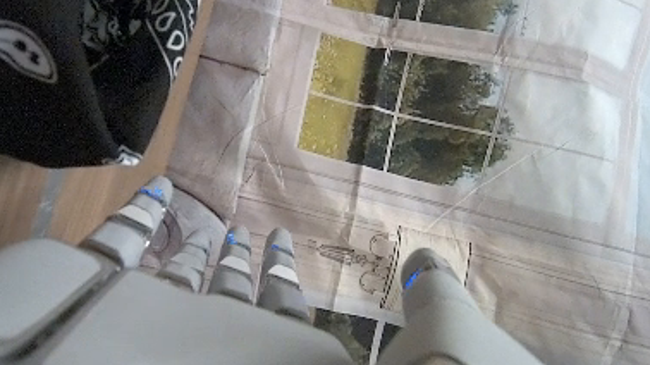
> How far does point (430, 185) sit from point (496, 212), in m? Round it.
0.09 meters
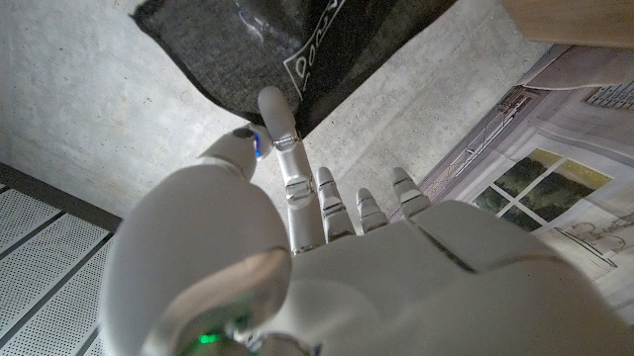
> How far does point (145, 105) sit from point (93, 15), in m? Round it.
0.26 meters
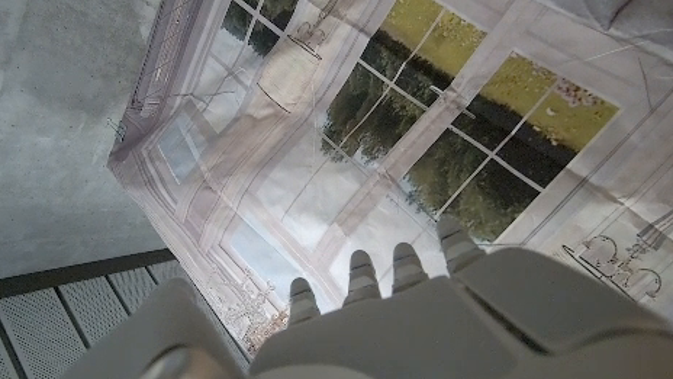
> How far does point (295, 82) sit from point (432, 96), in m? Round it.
0.26 meters
